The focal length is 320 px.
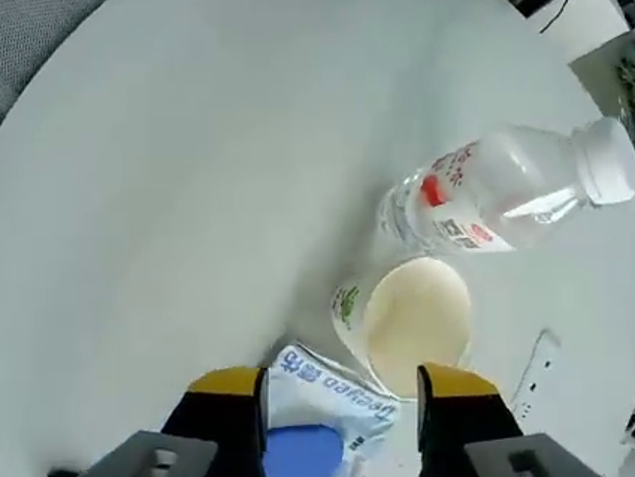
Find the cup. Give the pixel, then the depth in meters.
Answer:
[416,326], 0.152 meters

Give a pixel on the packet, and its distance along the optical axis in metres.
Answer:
(318, 453), 0.195 metres

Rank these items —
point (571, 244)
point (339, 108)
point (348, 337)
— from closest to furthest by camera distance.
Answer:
point (348, 337), point (339, 108), point (571, 244)

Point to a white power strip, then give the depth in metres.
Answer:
(532, 377), 0.268 metres

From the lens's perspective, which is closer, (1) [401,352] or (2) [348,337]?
(1) [401,352]

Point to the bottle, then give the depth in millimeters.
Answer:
[498, 193], 118 millimeters

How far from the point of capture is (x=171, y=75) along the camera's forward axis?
202 millimetres

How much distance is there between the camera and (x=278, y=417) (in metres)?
0.199

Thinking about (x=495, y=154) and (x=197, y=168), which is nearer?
(x=495, y=154)

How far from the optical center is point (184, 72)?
205 millimetres

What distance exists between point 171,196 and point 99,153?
71mm

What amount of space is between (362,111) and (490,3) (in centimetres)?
33.1

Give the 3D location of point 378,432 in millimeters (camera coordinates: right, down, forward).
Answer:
(44, 149, 204)

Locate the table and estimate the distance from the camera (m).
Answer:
(169, 147), 0.200 m

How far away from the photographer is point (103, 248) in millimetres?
182

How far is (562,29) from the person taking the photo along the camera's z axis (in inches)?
40.08

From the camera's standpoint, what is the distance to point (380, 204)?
0.236 meters

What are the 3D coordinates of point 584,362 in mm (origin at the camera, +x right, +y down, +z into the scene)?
(377, 185, 301)

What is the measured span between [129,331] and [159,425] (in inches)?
2.90

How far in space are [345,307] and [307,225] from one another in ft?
0.224

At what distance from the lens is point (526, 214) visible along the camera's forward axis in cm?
11.1

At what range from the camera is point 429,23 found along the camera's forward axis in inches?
10.70
